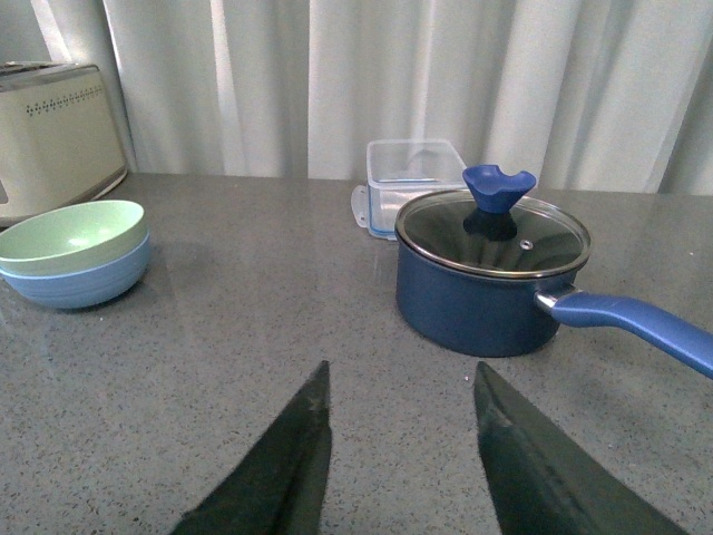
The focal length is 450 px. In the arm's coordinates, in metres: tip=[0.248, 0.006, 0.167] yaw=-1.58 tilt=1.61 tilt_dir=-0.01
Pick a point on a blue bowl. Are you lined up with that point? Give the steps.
Blue bowl: at (97, 284)
Where the gripper would land if lowered straight down: below the image
Gap right in the image ≈ -0.252 m
Gap up in the image ≈ 0.275 m
Image right, in the arm's axes = (cos(yaw), sin(yaw)) = (cos(-1.58), sin(-1.58)) = (-0.009, -1.000)
Image up, in the arm's axes = (-sin(yaw), cos(yaw)) = (1.000, -0.009)
Move = gap right × image right + gap up × image up = -0.252 × (-0.009, -1.000) + 0.275 × (1.000, -0.009) = (0.277, 0.250) m
New position = tip + move = (0.248, 0.006) + (0.277, 0.250) = (0.525, 0.256) m
Length of the move = √(0.277² + 0.250²) = 0.373 m
Lined up (within 0.02 m)? 0.373 ≥ 0.02, so no
